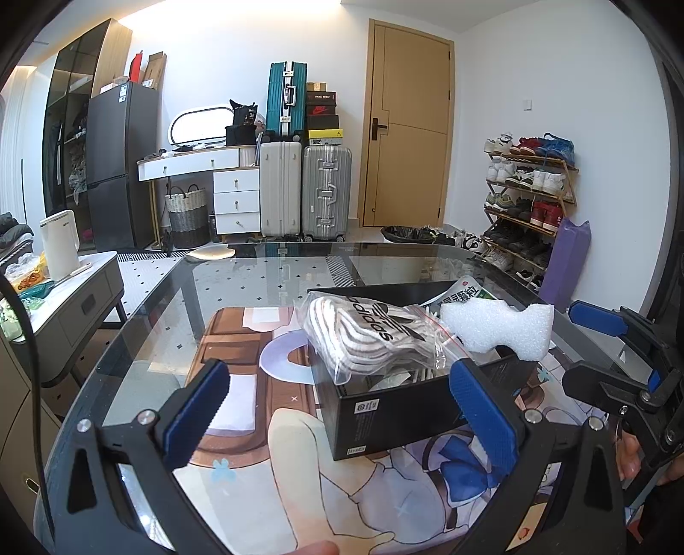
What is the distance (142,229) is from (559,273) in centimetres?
293.1

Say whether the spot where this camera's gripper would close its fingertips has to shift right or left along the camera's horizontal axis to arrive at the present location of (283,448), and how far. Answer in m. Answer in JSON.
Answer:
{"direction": "left", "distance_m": 0.041}

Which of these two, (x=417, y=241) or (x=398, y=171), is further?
(x=398, y=171)

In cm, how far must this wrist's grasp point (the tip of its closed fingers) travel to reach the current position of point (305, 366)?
12.0

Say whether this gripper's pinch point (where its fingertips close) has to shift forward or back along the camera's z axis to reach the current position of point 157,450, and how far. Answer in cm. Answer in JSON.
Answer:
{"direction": "back", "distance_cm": 8.3}

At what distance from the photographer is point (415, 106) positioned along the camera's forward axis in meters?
2.01

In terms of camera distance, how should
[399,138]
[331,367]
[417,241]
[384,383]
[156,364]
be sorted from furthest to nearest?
1. [399,138]
2. [417,241]
3. [156,364]
4. [384,383]
5. [331,367]

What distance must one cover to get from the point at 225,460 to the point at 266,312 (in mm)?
199

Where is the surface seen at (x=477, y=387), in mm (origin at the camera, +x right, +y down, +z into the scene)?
(50, 38, 82)

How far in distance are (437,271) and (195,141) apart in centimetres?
219.3

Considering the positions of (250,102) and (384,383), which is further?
(250,102)

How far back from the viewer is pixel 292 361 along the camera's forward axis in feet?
0.79

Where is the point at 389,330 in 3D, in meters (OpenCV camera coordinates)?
(0.027, 0.026, 0.145)

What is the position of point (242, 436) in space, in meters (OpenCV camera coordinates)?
(-0.073, 0.113, 0.160)

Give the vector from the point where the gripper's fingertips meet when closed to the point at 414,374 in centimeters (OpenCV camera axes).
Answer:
(4.8, 2.4, 2.8)

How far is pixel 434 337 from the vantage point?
0.548 ft

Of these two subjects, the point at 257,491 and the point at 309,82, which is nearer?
the point at 257,491

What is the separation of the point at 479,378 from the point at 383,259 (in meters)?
0.46

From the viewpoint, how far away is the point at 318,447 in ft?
0.53

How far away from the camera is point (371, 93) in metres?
1.90

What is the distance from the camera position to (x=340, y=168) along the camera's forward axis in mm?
1731

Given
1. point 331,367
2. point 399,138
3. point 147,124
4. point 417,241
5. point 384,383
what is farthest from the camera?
point 399,138

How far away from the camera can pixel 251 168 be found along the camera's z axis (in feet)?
5.43

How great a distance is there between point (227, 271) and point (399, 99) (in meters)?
2.39

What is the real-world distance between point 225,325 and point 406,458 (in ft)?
0.77

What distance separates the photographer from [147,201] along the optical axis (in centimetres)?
167.5

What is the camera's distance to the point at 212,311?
31.7cm
